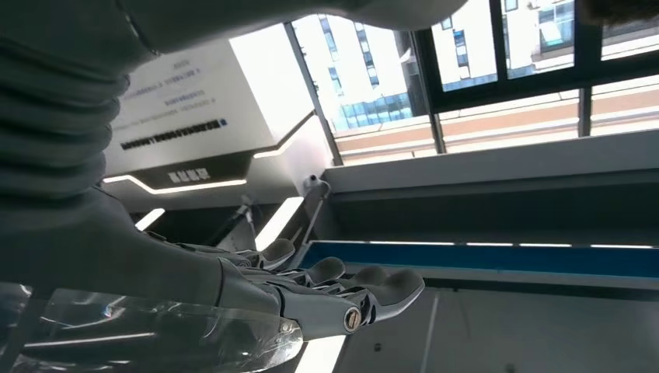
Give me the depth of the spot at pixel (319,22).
3.62 m

